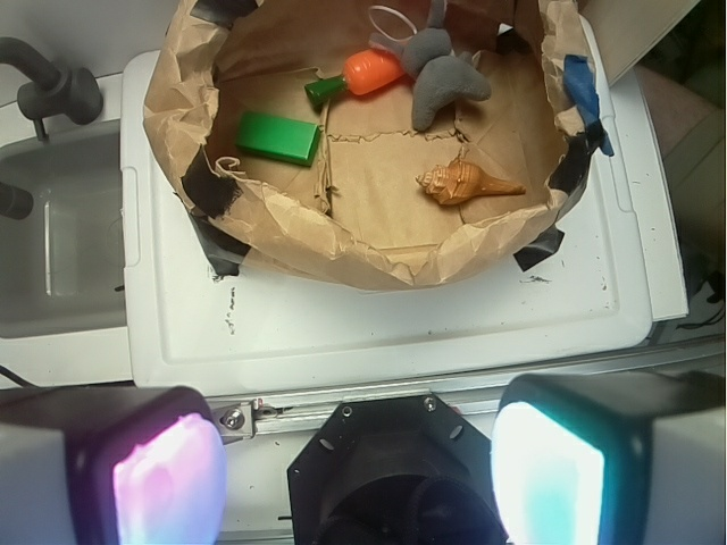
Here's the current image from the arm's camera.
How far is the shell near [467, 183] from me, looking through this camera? 267 mm
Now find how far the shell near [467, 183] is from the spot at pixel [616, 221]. 133 mm
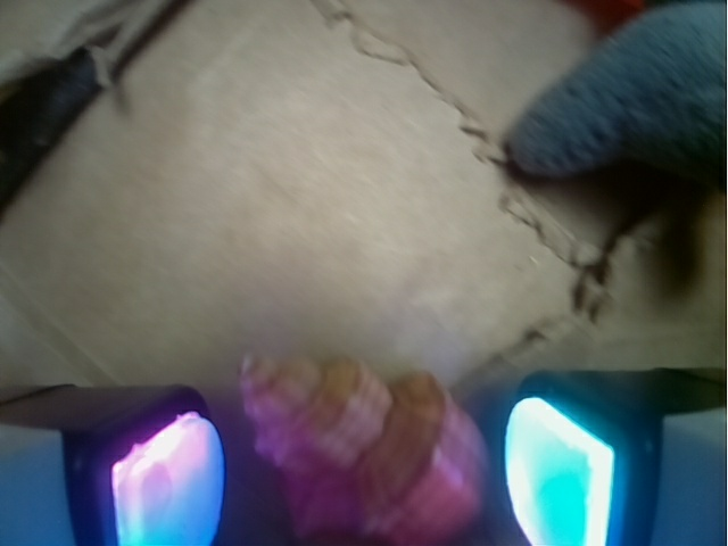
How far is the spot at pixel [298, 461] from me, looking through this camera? 69 mm
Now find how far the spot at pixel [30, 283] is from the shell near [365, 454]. 78 mm
